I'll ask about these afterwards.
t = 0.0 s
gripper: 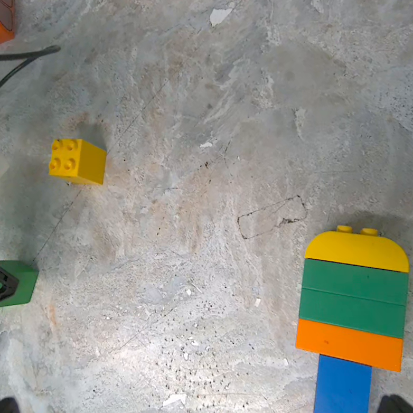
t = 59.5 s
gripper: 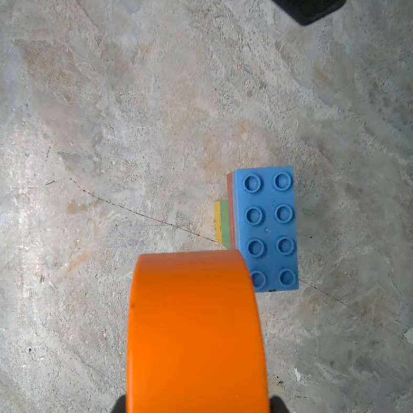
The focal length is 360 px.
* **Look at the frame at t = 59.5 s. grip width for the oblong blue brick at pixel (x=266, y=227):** 35 mm
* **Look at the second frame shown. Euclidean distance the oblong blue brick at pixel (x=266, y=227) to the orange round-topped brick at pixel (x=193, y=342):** 119 mm
